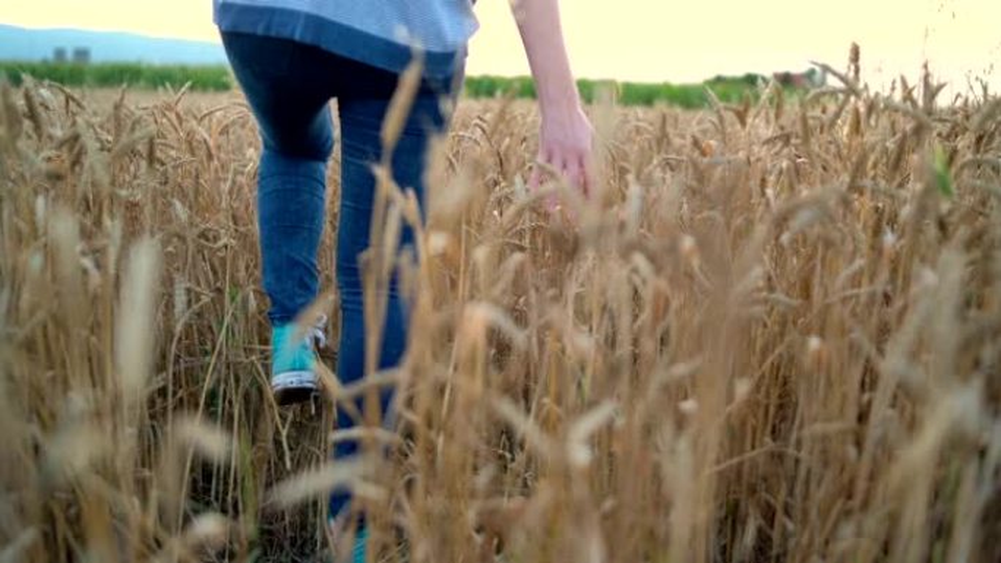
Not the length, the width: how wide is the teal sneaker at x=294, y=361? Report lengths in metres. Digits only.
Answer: 0.08
